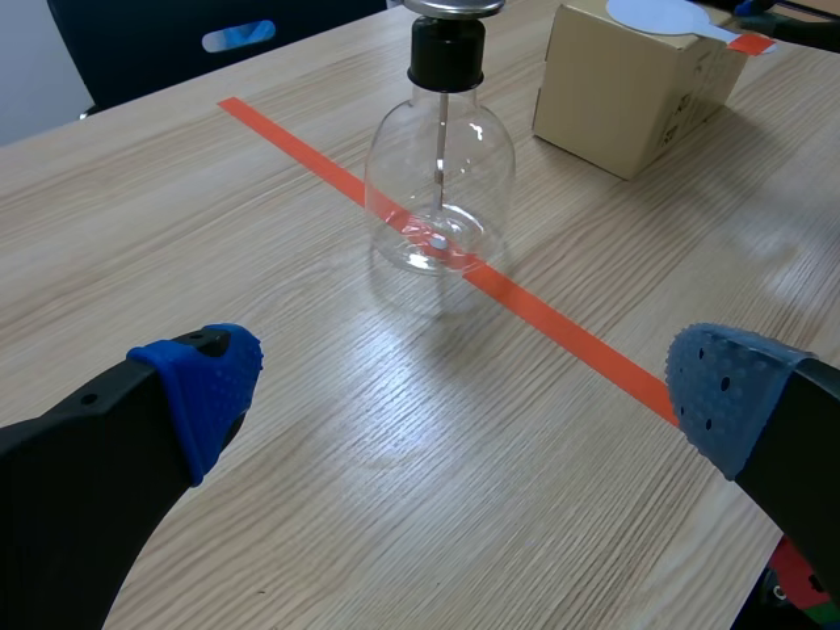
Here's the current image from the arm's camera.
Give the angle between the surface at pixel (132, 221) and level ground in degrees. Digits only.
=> 0
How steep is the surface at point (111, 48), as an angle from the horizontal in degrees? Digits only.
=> 86
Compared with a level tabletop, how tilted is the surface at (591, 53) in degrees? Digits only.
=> 89
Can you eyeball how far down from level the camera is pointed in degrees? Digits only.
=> 50
